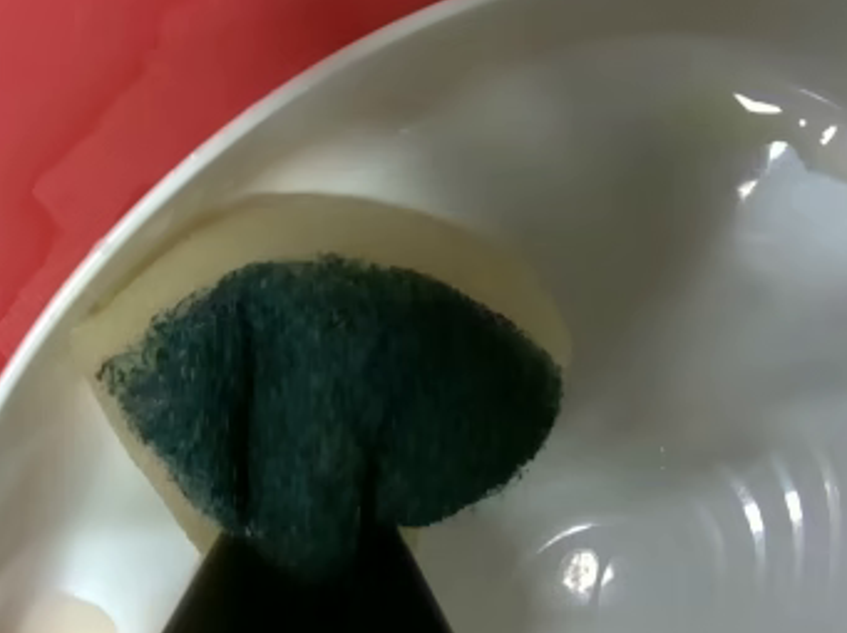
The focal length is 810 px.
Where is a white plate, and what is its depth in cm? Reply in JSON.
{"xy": [801, 520], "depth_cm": 12.4}
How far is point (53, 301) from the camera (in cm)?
9.6
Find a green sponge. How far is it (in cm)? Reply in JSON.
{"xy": [339, 398], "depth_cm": 7.6}
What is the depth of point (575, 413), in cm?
11.2
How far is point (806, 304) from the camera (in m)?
0.114
